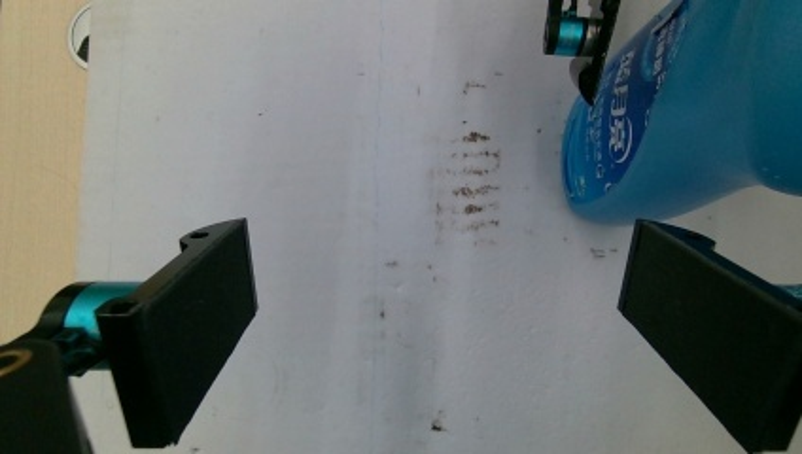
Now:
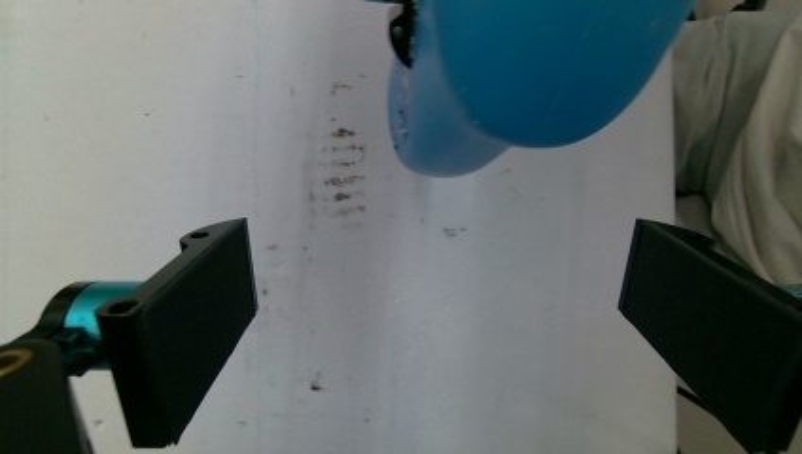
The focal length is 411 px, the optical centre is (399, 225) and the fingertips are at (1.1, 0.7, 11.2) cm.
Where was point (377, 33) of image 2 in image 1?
[515, 27]
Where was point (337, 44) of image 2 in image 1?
[470, 39]
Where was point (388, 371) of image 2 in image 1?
[523, 413]
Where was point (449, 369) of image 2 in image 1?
[596, 415]
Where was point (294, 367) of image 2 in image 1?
[413, 403]
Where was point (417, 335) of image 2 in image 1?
[557, 372]
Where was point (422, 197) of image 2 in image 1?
[566, 212]
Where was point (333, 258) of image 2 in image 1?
[462, 278]
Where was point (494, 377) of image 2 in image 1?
[652, 428]
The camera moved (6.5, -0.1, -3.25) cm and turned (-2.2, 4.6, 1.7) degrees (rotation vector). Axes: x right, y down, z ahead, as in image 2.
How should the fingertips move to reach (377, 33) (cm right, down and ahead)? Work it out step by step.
Same point in image 1: (515, 27)
Lens distortion: small
Corrected for the turn = (515, 27) rotated by (2.2, -4.6, -1.7) degrees = (476, 8)
Disparity in x = 476 - 377 = 99 px
Pixels from centre = 476 - 399 = 77 px
Depth = (focal length * move right - pixels from centre * move ahead) / disparity = (411 * 6.5 - 77 * (-3.25)) / 99 = (2671.5 - (-250.25)) / 99 = 2921.75 / 99 = 29.5 cm
Right of the camera = (x - centre x) * depth / focal length = (377 - 399) * 29.5 / 411 = -1.6 cm
Down from the camera = (y - centre y) * depth / focal length = (33 - 225) * 29.5 / 411 = -13.8 cm
From the fingertips = (right, down, depth) - fingertips = (-1.6, -13.8, 29.5) - (1.1, 0.7, 11.2) = (-2.7, -14.5, 18.3) cm
If I closed now, would that point be between the fingertips? no
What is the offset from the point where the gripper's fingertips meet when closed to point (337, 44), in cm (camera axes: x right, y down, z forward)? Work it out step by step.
Same point in image 1: (470, 39)
Lens distortion: small
Corrected for the turn = (470, 39) rotated by (2.2, -4.6, -1.7) degrees = (432, 20)
Disparity in x = 432 - 337 = 95 px
Pixels from centre = 432 - 399 = 33 px
Depth = (focal length * move right - pixels from centre * move ahead) / disparity = (411 * 6.5 - 33 * (-3.25)) / 95 = (2671.5 - (-107.25)) / 95 = 2778.75 / 95 = 29.2 cm
Right of the camera = (x - centre x) * depth / focal length = (337 - 399) * 29.2 / 411 = -4.4 cm
Down from the camera = (y - centre y) * depth / focal length = (44 - 225) * 29.2 / 411 = -12.9 cm
From the fingertips = (right, down, depth) - fingertips = (-4.4, -12.9, 29.2) - (1.1, 0.7, 11.2) = (-5.5, -13.6, 18.0) cm
If I closed now, would that point be between the fingertips? no
